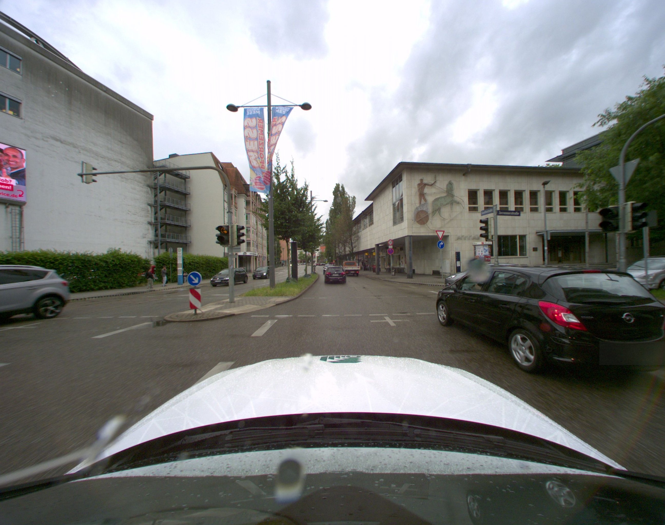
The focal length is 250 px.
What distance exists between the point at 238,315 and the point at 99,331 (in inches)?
126

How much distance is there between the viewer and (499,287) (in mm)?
4221

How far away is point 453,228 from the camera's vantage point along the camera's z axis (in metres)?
22.6

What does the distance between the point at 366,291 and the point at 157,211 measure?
4945 centimetres

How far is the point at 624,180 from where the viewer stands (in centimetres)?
884

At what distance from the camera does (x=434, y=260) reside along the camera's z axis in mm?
25291

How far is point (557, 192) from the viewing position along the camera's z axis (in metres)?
24.0

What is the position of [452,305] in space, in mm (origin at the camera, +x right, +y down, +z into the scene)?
(2521, 970, 5450)

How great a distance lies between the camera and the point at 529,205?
23.6 meters

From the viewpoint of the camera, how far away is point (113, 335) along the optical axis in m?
5.73

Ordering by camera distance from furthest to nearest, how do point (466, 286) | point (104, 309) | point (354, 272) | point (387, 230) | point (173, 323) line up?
point (354, 272) > point (387, 230) > point (104, 309) > point (173, 323) > point (466, 286)

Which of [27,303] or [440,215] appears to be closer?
[27,303]

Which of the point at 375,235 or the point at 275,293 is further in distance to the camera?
the point at 375,235

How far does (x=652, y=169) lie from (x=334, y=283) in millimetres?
16896

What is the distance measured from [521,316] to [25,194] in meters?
41.3

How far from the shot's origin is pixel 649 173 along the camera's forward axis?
318 inches

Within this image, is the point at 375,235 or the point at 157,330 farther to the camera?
the point at 375,235

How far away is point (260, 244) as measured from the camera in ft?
201

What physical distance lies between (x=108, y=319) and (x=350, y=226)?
4250 centimetres

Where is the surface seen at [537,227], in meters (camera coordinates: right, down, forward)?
(19.07, -3.14, 23.65)

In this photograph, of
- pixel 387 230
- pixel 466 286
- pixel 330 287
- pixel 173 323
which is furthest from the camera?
pixel 387 230

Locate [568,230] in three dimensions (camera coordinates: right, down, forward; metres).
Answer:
(20.67, -2.70, 22.26)

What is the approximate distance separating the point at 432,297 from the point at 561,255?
916 inches
